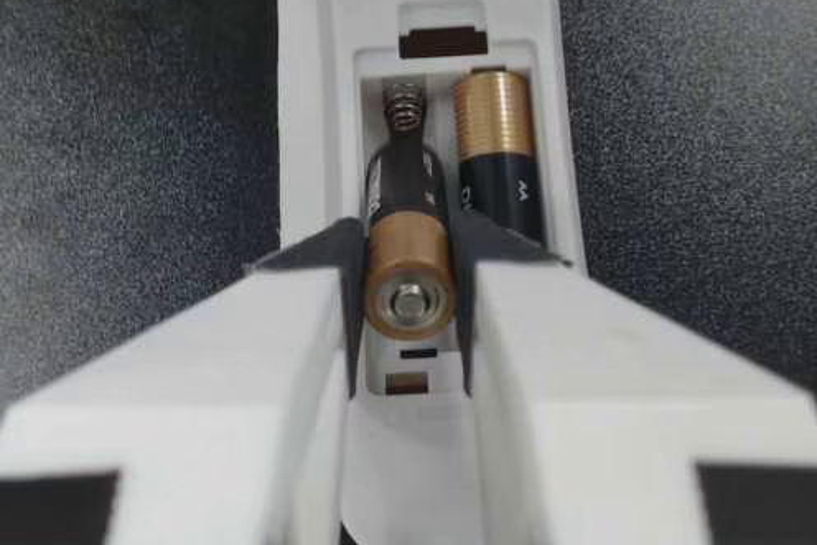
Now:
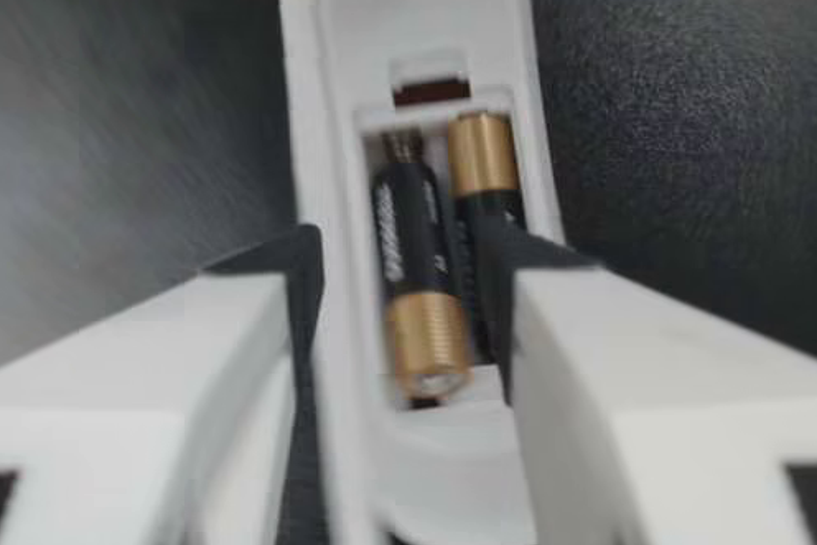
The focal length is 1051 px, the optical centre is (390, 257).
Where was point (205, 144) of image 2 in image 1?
[178, 93]
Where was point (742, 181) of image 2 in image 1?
[776, 179]
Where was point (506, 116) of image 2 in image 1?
[526, 74]
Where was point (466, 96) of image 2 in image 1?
[483, 49]
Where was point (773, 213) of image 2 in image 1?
[809, 215]
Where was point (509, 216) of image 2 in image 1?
[523, 185]
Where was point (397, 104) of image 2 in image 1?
[404, 54]
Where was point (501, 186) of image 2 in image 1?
[515, 151]
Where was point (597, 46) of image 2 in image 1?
[623, 22]
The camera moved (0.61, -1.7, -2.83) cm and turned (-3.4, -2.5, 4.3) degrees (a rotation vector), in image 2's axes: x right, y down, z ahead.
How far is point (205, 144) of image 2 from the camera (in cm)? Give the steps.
In image 1: (178, 93)
Lens distortion: small
Without the rotation = (178, 93) rotated by (3.4, 2.5, -4.3) degrees = (209, 45)
Shift in y = 45 − 144 = -99 px
Pixels from centre = 45 − 257 = -212 px
Depth = (focal length × move down − pixels from centre × move ahead) / shift = (1051 × (-1.7) − (-212) × (-2.83)) / (-99) = (-1786.7 − 599.96) / (-99) = -2386.66 / (-99) = 24.1 cm
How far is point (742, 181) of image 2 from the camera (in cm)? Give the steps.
In image 1: (776, 179)
Lens distortion: small
Without the rotation = (776, 179) rotated by (3.4, 2.5, -4.3) degrees = (822, 83)
Shift in y = 83 − 181 = -98 px
Pixels from centre = 83 − 257 = -174 px
Depth = (focal length × move down − pixels from centre × move ahead) / shift = (1051 × (-1.7) − (-174) × (-2.83)) / (-98) = (-1786.7 − 492.42) / (-98) = -2279.12 / (-98) = 23.3 cm
